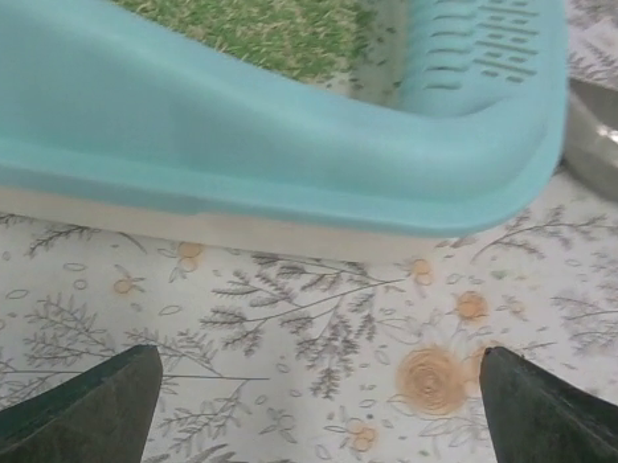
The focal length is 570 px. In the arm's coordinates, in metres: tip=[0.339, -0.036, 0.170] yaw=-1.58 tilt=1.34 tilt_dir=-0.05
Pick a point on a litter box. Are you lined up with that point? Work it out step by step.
Litter box: at (97, 109)
Where the gripper would land if it went straight down: (272, 459)
Offset right in the image ~ -0.082 m
Offset up in the image ~ 0.108 m
Image right, in the arm's axes = (cos(yaw), sin(yaw)) = (cos(-1.58), sin(-1.58)) = (-0.009, -1.000)
Image up, in the arm's axes = (-sin(yaw), cos(yaw)) = (1.000, -0.009)
Move = offset right * image right + offset up * image up = -0.082 * (-0.009, -1.000) + 0.108 * (1.000, -0.009) = (0.109, 0.081) m
Target = tip + move = (0.339, -0.036) + (0.109, 0.081) = (0.448, 0.045) m
Length of the move = sqrt(0.109**2 + 0.081**2) = 0.136 m
Lined up (within 0.02 m)? 0.136 >= 0.02, so no
